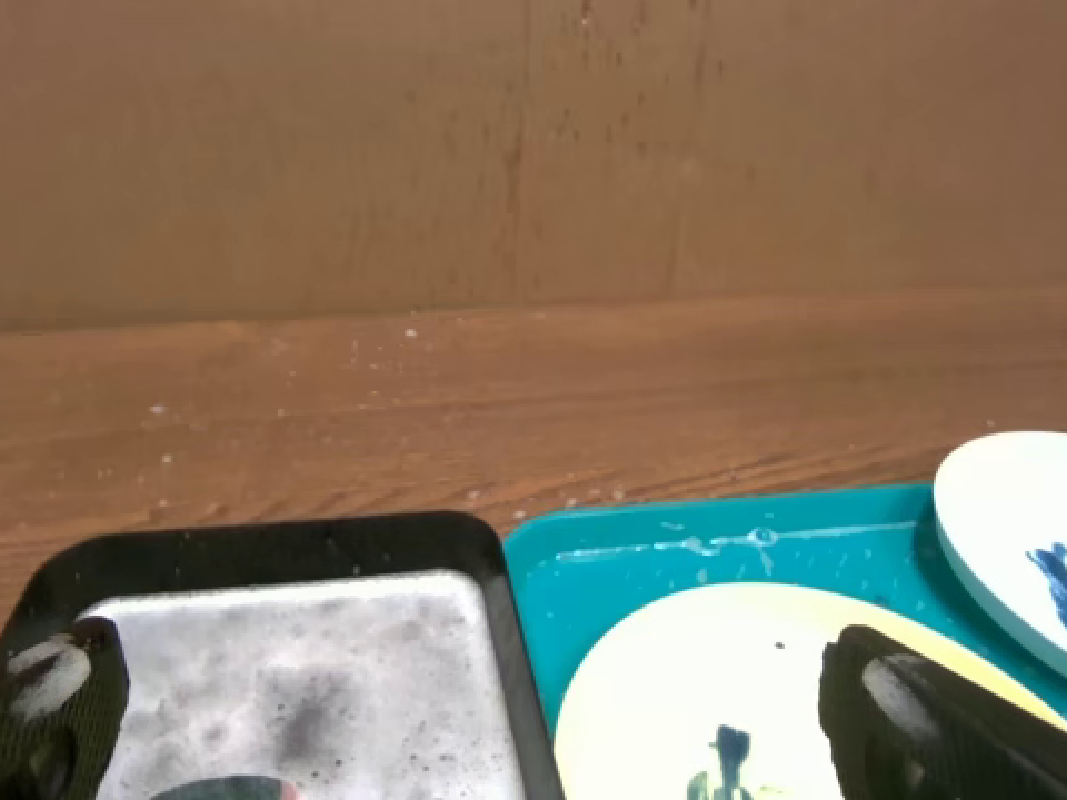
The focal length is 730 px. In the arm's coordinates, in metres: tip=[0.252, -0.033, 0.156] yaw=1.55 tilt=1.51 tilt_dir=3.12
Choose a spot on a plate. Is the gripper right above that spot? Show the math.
Plate: at (1059, 503)
Where the gripper would land: below the picture
Gap right in the picture ≈ 0.309 m
Gap up in the picture ≈ 0.234 m
Picture right, in the arm's axes = (cos(yaw), sin(yaw)) = (cos(1.55), sin(1.55)) = (0.021, 1.000)
Picture up, in the arm's axes = (-sin(yaw), cos(yaw)) = (-1.000, 0.021)
Move = gap right * picture right + gap up * picture up = 0.309 * (0.021, 1.000) + 0.234 * (-1.000, 0.021) = (-0.228, 0.314) m
New position = tip + move = (0.252, -0.033) + (-0.228, 0.314) = (0.024, 0.281) m
Distance to move = sqrt((-0.228)^2 + 0.314^2) = 0.388 m
Lined up (within 0.02 m)? 0.388 >= 0.02, so no
